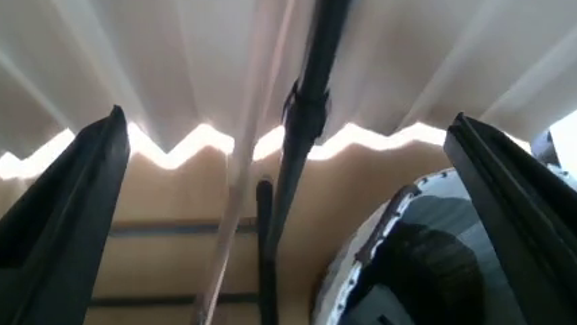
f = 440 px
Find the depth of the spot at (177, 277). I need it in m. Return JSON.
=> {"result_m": 1.00}
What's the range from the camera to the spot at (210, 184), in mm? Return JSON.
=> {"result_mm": 1068}
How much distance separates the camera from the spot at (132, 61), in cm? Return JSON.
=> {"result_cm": 80}
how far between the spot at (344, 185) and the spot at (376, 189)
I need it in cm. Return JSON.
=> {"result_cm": 8}
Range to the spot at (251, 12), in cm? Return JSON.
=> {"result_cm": 73}
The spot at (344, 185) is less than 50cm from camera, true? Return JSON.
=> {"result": false}
